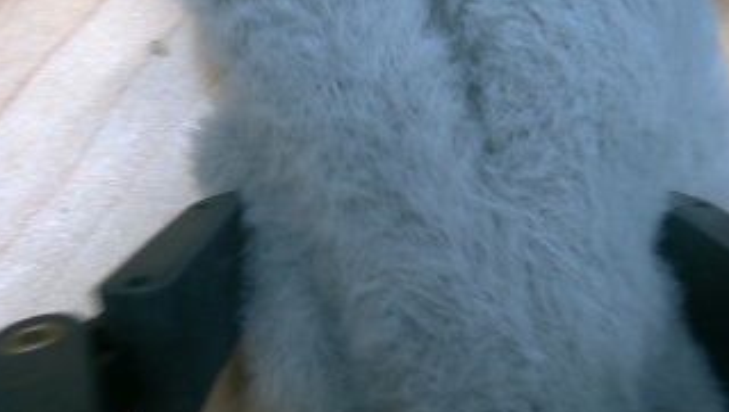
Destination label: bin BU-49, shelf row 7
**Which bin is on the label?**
The label says bin BU-49.

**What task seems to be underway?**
Picking up a soft, fluffy item.

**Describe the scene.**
A fluffy blue-grey item fills most of the view, between the dark jaws of a gripper. Beneath it is a pale wooden surface with visible grain. The picture is close up and somewhat blurry.

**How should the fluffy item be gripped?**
Close the jaws gently on it until the soft pile compresses enough to hold, without pulling at the fibres.

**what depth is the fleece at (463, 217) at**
That's 3.1 in.

